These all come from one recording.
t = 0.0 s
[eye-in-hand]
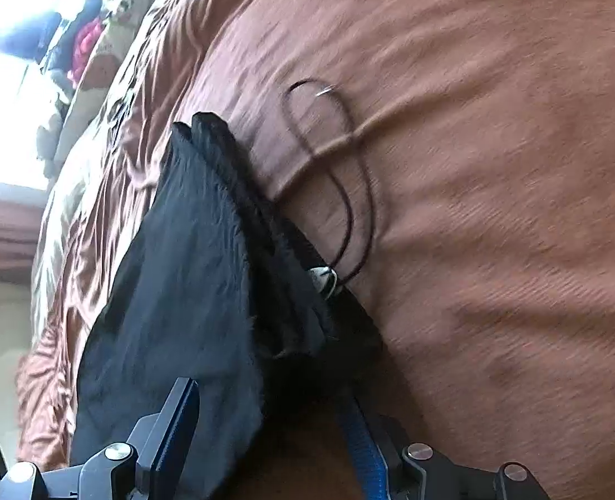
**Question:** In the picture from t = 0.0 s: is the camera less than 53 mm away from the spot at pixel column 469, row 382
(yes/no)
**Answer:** no

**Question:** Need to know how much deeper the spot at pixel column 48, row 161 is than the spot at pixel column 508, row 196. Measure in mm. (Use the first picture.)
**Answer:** 1144 mm

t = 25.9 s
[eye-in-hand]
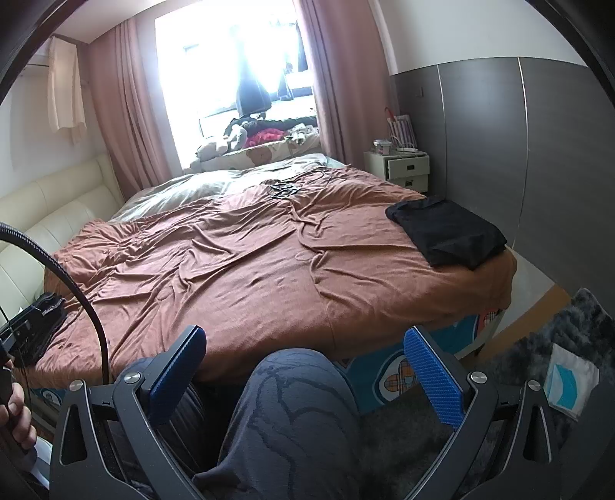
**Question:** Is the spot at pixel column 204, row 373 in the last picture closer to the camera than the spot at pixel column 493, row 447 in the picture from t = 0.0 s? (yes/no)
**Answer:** no

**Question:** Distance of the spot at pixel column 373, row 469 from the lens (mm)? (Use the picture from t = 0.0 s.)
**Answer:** 68 mm

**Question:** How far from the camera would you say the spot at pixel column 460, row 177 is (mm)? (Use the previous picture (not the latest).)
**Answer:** 124 mm

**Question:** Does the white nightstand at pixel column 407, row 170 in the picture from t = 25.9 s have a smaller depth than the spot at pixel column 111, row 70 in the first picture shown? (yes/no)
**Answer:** no

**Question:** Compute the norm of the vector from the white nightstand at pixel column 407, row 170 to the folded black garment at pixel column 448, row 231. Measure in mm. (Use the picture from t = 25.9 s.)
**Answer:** 1451 mm

